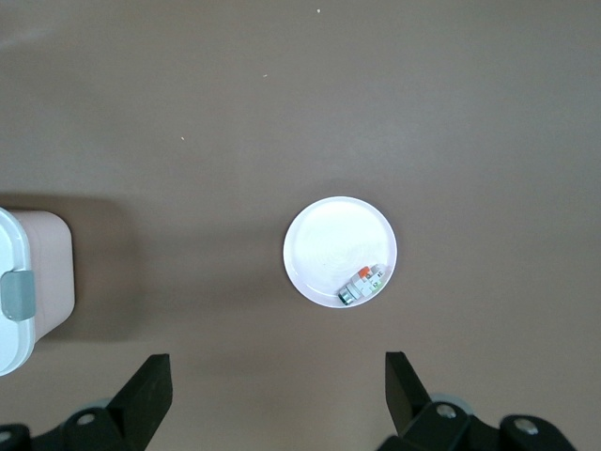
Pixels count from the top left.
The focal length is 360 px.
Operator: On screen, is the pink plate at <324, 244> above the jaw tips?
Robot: yes
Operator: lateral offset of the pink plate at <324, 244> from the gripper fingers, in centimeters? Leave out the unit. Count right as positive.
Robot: 5.2
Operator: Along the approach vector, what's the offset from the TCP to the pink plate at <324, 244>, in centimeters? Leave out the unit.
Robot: 44.4
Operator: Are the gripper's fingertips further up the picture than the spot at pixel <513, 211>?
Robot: no
